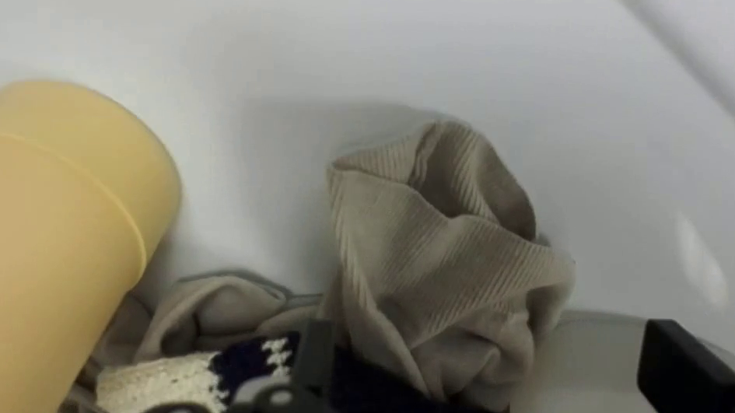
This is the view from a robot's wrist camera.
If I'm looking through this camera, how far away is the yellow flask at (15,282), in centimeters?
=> 19.7 centimeters
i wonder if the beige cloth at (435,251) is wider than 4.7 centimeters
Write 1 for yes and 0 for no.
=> 1
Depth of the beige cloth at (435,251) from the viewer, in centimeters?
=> 26.2 centimeters
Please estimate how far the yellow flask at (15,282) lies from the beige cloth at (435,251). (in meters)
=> 0.166 meters
